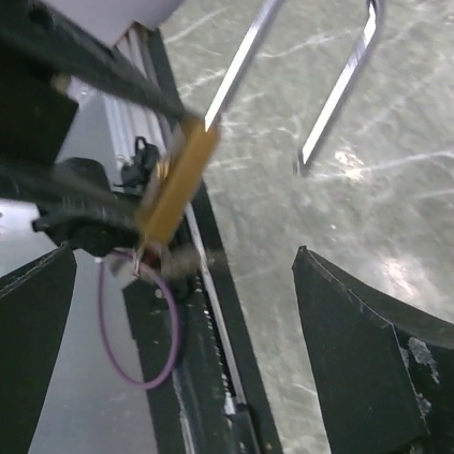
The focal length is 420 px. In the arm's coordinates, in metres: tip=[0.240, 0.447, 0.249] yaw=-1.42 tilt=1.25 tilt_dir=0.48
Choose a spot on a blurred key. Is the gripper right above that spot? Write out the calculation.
Blurred key: pixel (182, 263)
Going straight down, the gripper lands at: (409, 283)
Offset right in the image: about -0.234 m
Offset up in the image: about 0.031 m
Image right, in the arm's axes = (cos(yaw), sin(yaw)) = (cos(-1.42), sin(-1.42)) = (0.150, -0.989)
Image up, in the arm's axes = (-sin(yaw), cos(yaw)) = (0.989, 0.150)
Move = offset right * image right + offset up * image up = -0.234 * (0.150, -0.989) + 0.031 * (0.989, 0.150) = (-0.004, 0.236) m
New position = tip + move = (0.240, 0.447) + (-0.004, 0.236) = (0.236, 0.683) m
Length of the move = sqrt((-0.004)^2 + 0.236^2) = 0.236 m
Lined up (within 0.02 m)? 0.236 >= 0.02, so no
